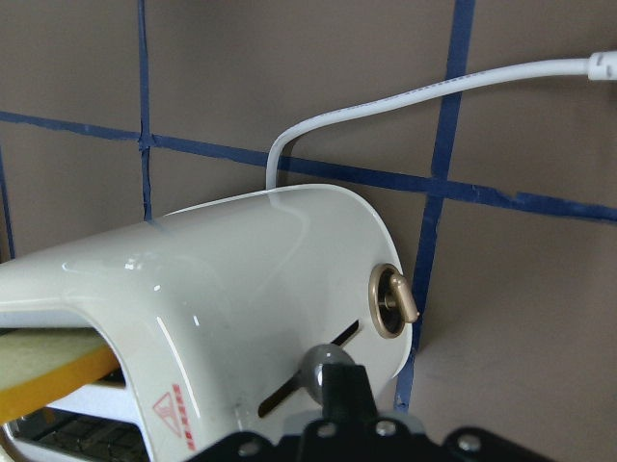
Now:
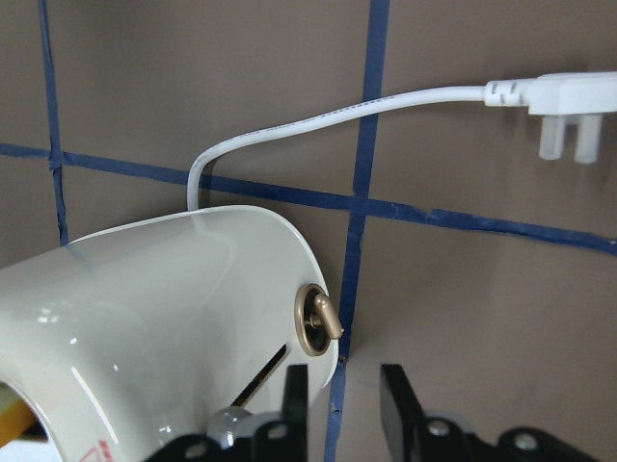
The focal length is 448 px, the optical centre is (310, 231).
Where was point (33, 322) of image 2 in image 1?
[120, 269]
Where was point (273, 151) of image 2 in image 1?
[351, 132]
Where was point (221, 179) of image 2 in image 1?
[299, 160]
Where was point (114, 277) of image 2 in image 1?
[195, 237]
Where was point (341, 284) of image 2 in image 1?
[414, 269]
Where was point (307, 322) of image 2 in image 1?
[381, 303]
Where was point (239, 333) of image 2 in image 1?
[311, 301]
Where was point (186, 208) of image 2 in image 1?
[264, 187]
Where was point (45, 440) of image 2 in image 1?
[123, 385]
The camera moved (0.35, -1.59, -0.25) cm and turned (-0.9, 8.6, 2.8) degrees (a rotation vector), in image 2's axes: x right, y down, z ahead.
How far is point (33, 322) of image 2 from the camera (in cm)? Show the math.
Same point in image 1: (120, 269)
Lens distortion: small
With the camera's turn undone = (120, 269) rotated by (0.9, -8.6, -2.8) degrees = (37, 276)
Disparity in y = 276 - 322 = -46 px
Pixels from centre = 276 - 231 = 45 px
Depth = (focal length * move down - pixels from centre * move ahead) / disparity = (448 * (-1.59) - 45 * (-0.25)) / (-46) = (-712.32 - (-11.25)) / (-46) = -701.07 / (-46) = 15.2 cm
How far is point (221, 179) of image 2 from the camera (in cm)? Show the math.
Same point in image 1: (299, 160)
Lens distortion: small
With the camera's turn undone = (299, 160) rotated by (0.9, -8.6, -2.8) degrees = (227, 154)
Disparity in y = 154 - 179 = -25 px
Pixels from centre = 154 - 231 = -77 px
Depth = (focal length * move down - pixels from centre * move ahead) / disparity = (448 * (-1.59) - (-77) * (-0.25)) / (-25) = (-712.32 - 19.25) / (-25) = -731.57 / (-25) = 29.3 cm
